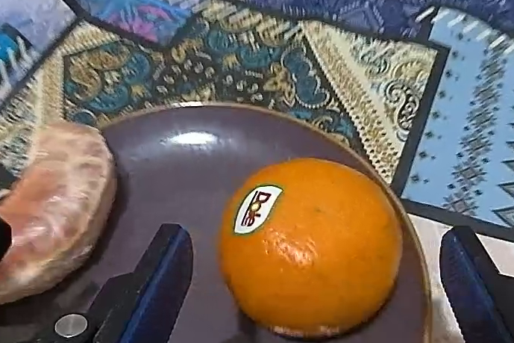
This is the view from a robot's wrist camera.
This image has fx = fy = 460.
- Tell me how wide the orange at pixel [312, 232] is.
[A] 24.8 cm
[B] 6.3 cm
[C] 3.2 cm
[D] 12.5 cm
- [B] 6.3 cm
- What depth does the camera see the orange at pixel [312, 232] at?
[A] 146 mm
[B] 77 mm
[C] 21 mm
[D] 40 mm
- [A] 146 mm
